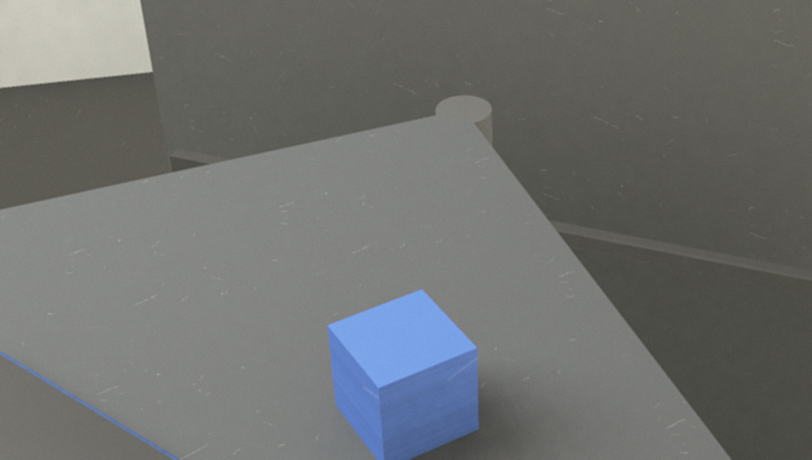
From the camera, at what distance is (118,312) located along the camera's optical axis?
40.0cm

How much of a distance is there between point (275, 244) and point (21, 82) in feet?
11.092

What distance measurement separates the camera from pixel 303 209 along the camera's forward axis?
1.443ft

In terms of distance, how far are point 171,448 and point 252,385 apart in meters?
0.030

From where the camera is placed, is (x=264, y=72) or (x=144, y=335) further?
(x=264, y=72)

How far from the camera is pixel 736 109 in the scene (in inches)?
32.14

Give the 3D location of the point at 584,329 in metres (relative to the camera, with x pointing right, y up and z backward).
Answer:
(0.052, -0.029, -0.383)

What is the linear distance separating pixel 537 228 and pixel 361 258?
5.7cm

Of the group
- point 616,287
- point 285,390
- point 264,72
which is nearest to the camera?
point 285,390

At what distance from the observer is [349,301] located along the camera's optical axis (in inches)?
15.71

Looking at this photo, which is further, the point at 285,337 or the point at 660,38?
the point at 660,38

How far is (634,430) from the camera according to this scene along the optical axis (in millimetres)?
349

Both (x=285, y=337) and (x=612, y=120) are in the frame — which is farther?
(x=612, y=120)

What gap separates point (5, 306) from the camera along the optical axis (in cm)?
40.5

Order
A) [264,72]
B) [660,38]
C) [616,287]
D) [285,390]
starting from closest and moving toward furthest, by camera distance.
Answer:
1. [285,390]
2. [616,287]
3. [660,38]
4. [264,72]

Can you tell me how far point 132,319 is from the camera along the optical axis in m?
0.397

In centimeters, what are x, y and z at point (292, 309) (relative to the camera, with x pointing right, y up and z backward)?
(-3.4, -2.4, -39.7)

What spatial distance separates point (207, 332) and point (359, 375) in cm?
7.2

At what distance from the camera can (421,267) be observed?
1.348 feet

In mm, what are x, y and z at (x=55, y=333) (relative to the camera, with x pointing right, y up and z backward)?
(-104, -31, -393)

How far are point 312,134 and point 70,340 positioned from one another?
1.905 ft

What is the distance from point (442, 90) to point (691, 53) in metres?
0.173

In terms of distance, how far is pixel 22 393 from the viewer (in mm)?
360
